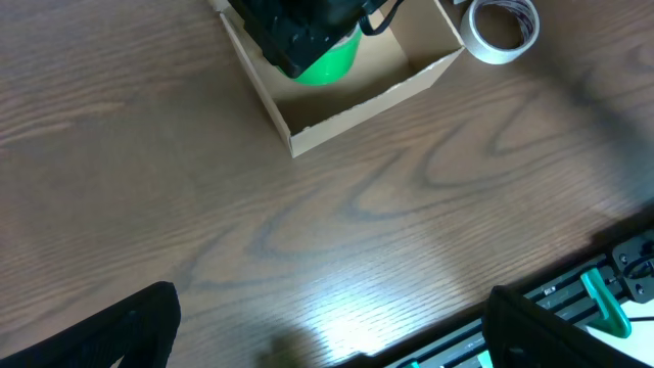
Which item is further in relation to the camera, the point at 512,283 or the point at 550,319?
the point at 512,283

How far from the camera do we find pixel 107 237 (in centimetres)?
36.8

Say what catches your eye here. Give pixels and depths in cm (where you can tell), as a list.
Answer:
- green roll [329,62]
- whitish tape roll [502,29]: 42.8 cm
- box [357,107]: 31.0 cm

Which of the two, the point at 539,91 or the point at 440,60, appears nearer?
the point at 440,60

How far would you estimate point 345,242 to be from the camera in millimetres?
384

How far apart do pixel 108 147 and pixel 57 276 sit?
151 mm

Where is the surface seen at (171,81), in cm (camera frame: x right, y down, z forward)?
(-18.8, -12.3, 39.2)

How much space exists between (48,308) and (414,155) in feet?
1.45

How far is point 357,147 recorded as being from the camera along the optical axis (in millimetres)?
398

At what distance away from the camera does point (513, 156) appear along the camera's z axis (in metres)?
0.41

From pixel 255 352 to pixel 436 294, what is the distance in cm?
21.4

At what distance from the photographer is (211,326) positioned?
0.36 metres

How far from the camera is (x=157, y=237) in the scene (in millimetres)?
371

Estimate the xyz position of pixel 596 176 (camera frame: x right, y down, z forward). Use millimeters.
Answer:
(336, -11, 414)

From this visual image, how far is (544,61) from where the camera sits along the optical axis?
427 millimetres

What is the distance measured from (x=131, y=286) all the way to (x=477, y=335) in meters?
0.39

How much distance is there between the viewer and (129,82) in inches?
15.31

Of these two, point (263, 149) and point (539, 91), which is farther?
point (539, 91)
